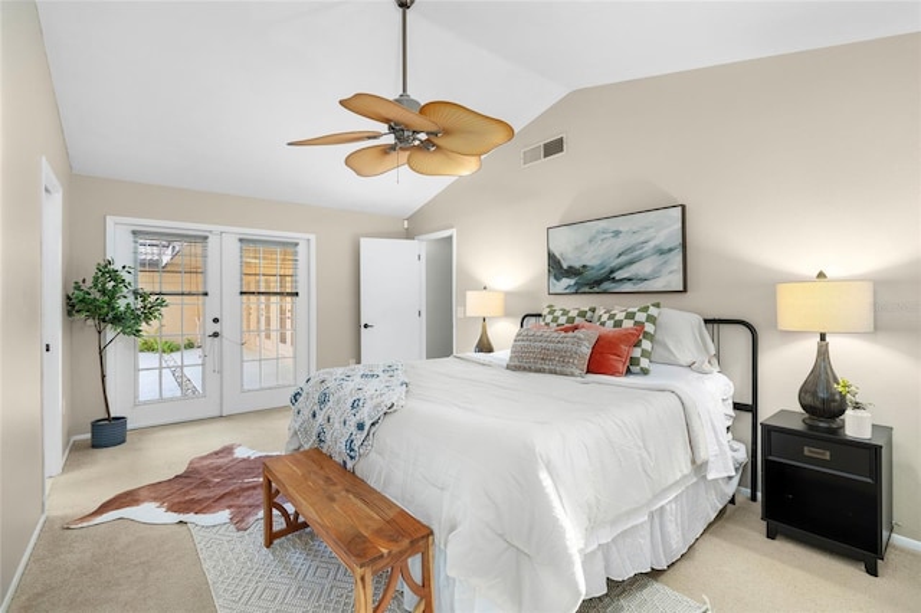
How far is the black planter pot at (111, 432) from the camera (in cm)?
383.4
